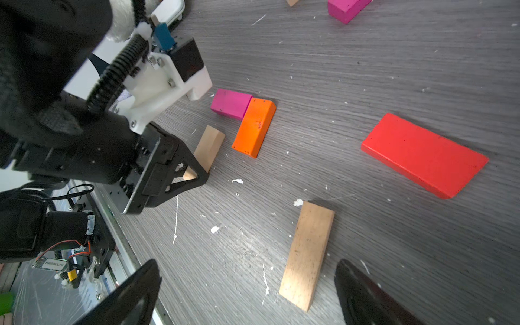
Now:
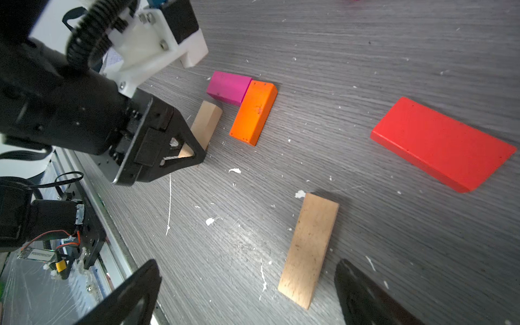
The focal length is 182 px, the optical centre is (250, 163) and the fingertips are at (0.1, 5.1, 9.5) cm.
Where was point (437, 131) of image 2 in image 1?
[420, 144]
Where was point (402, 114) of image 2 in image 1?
[387, 128]
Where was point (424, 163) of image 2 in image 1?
[409, 173]
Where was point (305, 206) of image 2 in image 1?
[302, 214]
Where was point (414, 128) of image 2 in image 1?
[399, 141]
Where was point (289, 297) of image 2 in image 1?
[290, 301]
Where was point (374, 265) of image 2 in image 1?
[368, 268]
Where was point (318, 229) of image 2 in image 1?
[315, 235]
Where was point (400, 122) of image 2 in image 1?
[386, 135]
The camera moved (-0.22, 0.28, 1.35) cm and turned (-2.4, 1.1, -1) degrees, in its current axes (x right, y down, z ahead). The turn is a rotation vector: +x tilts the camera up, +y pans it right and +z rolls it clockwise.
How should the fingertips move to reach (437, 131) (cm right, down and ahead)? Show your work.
In image 1: (420, 144)
Lens distortion: small
Without the rotation = (420, 144) rotated by (2.4, -1.1, 1) degrees = (415, 140)
Shift in x = 415 − 437 = -22 px
Pixels from centre = 415 − 250 = 165 px
Depth = (focal length × move right − pixels from centre × move ahead) ÷ shift = (182 × (-0.22) − 165 × 1.35) ÷ (-22) = (-40.04 − 222.75) ÷ (-22) = -262.79 ÷ (-22) = 11.9 cm
Right of the camera = (x − centre x) × depth ÷ focal length = (437 − 250) × 11.9 ÷ 182 = 12.2 cm
Down from the camera = (y − centre y) × depth ÷ focal length = (131 − 163) × 11.9 ÷ 182 = -2.1 cm
Offset = (right, down, depth) − fingertips = (12.2, -2.1, 11.9) − (0.1, 5.1, 9.5) = (12.1, -7.2, 2.4) cm
Between the fingers? no
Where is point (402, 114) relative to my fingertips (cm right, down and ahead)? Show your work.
In image 1: (387, 128)
Lens distortion: small
Without the rotation = (387, 128) rotated by (2.4, -1.1, 1) degrees = (383, 123)
Shift in x = 383 − 402 = -19 px
Pixels from centre = 383 − 250 = 133 px
Depth = (focal length × move right − pixels from centre × move ahead) ÷ shift = (182 × (-0.22) − 133 × 1.35) ÷ (-19) = (-40.04 − 179.55) ÷ (-19) = -219.59 ÷ (-19) = 11.6 cm
Right of the camera ≈ 9.7 cm
Down from the camera ≈ -2.9 cm
Offset = (right, down, depth) − fingertips = (9.7, -2.9, 11.6) − (0.1, 5.1, 9.5) = (9.6, -8.0, 2.1) cm
Between the fingers? no
